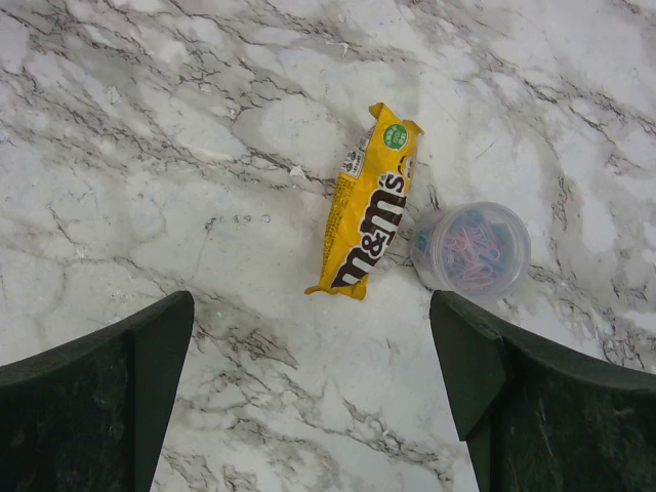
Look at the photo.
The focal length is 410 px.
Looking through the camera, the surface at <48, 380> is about 72 mm away.
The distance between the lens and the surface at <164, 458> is 258 mm.
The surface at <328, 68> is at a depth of 270 mm.
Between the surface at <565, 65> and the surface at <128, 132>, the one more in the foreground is the surface at <128, 132>.
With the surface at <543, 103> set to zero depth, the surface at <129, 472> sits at -197 mm.
